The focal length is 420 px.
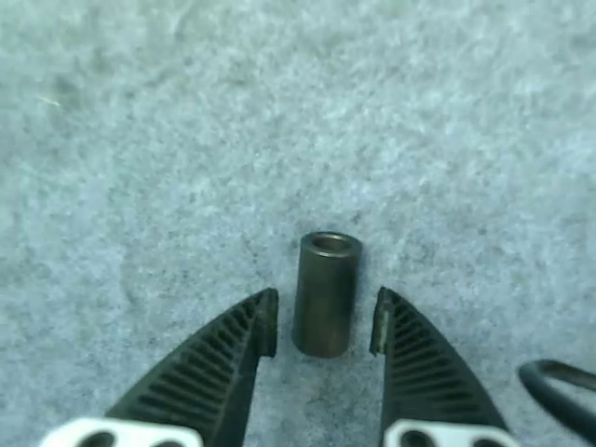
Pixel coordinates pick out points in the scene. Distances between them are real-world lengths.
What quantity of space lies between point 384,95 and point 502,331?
0.268 feet

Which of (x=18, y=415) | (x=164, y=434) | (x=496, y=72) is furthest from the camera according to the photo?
(x=18, y=415)

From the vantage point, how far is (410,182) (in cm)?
11.9

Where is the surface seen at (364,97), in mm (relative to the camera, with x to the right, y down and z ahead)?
(15, -34, 112)

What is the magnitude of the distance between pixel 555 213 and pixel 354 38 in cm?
7.3

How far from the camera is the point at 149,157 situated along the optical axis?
0.405ft

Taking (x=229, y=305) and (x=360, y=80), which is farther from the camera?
(x=229, y=305)

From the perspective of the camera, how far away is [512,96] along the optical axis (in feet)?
0.356

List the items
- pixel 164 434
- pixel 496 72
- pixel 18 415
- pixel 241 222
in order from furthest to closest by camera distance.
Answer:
pixel 18 415 > pixel 241 222 > pixel 496 72 > pixel 164 434

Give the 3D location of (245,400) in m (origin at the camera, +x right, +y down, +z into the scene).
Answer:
(-0.014, 0.038, 0.091)

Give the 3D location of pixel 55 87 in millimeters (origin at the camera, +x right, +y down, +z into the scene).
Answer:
(-72, -39, 119)

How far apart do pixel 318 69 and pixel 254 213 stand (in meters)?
0.045

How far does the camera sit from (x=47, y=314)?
5.79 inches

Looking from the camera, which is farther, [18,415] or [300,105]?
[18,415]

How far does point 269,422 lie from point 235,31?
0.131 metres

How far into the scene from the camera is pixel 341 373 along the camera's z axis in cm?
14.4

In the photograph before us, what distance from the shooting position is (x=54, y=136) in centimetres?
12.4

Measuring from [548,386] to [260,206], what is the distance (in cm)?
10.8

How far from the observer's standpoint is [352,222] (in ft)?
0.408

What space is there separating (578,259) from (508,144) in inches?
1.61

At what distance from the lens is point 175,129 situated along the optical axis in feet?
0.393

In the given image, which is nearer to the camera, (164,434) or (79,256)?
(164,434)

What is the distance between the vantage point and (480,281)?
0.418ft
